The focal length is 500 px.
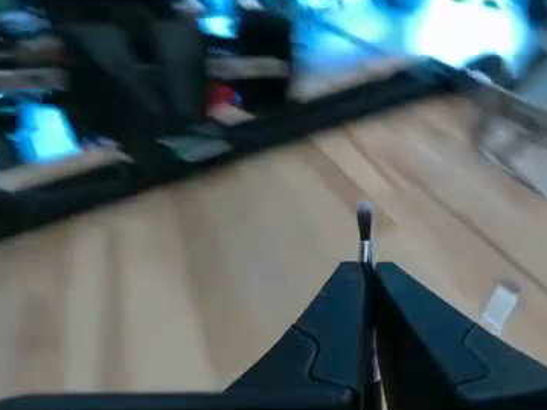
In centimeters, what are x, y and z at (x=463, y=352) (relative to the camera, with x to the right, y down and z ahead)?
(2.6, 2.0, 6.5)

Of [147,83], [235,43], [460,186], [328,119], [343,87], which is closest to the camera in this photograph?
[147,83]

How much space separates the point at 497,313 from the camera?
0.299 metres

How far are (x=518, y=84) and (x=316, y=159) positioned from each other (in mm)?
209

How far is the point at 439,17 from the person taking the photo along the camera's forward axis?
139.22 inches

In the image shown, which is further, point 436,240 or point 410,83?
point 410,83

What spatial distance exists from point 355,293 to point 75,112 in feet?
0.708

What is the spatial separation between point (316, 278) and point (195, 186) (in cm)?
21.2

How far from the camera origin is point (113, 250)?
464mm

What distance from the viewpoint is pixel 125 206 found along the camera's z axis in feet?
1.733

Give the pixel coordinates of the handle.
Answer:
(364, 256)

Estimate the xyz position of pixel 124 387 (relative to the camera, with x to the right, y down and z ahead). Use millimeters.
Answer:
(-93, 116, 326)

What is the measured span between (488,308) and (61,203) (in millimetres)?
421

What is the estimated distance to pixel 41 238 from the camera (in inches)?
20.21

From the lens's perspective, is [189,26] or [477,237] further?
[477,237]

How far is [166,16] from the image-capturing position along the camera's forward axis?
0.873 ft

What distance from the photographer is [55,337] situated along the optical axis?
1.260 ft

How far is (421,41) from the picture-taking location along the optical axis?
3.163 m
